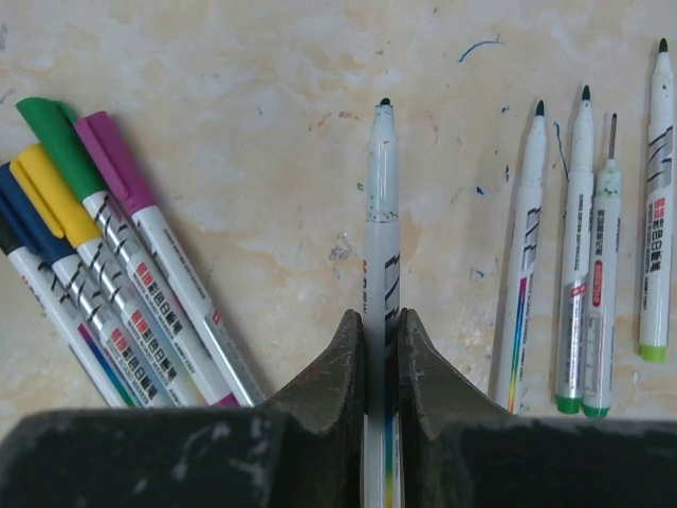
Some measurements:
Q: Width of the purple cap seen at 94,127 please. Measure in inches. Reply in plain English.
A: Probably around 0.5 inches.
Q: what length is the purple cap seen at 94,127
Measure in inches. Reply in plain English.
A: I'd say 1.5 inches.
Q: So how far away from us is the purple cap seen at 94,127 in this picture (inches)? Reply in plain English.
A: I'd estimate 6.6 inches.
